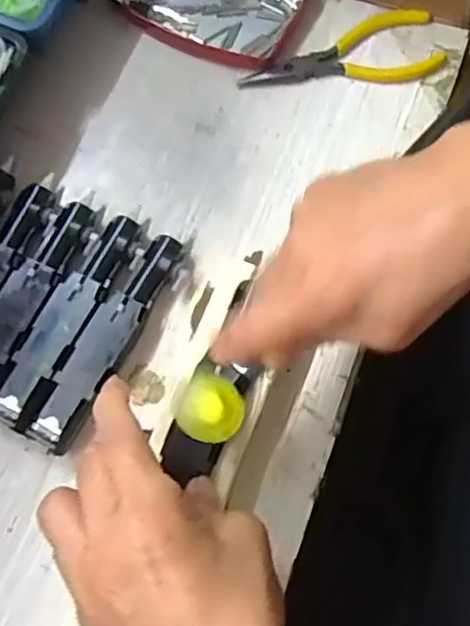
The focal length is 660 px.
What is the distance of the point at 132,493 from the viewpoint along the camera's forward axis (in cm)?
24.7

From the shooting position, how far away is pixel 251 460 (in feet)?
1.125

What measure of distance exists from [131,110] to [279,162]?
97mm

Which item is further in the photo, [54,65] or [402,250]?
[54,65]

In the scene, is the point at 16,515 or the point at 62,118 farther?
the point at 62,118

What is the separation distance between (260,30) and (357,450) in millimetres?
268

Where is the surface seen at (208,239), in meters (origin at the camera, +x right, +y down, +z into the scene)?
(-0.015, -0.042, 0.375)

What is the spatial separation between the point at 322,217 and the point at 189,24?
228 mm

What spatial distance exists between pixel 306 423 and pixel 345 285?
0.406 ft

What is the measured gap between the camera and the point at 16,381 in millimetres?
342

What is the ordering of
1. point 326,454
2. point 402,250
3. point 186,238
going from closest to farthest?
1. point 402,250
2. point 326,454
3. point 186,238

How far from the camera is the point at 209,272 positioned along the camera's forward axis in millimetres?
367

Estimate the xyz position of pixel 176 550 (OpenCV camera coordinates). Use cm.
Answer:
(-1.9, 7.9, 23.7)

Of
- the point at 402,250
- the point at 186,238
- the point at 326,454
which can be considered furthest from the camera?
the point at 186,238

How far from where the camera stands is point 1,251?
0.364 m

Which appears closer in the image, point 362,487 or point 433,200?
point 433,200

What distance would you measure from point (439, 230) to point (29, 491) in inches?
9.39

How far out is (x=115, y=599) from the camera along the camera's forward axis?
0.788ft

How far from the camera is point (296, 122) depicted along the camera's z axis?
0.388m

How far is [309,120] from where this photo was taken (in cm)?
38.8

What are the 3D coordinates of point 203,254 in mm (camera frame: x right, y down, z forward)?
(-17, -33, 372)

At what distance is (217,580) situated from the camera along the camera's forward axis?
0.240 meters

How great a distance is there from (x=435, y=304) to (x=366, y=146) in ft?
0.567
